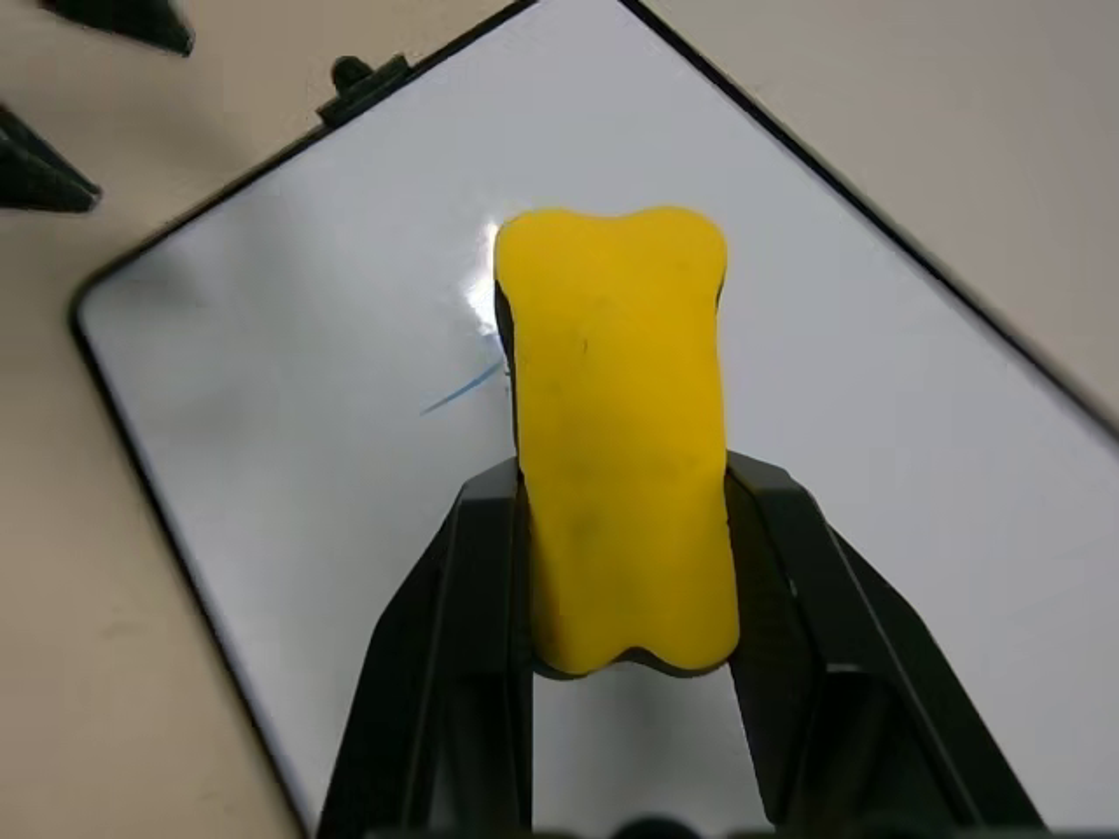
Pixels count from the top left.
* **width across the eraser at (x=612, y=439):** 2.7 cm
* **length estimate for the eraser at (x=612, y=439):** 6.0 cm
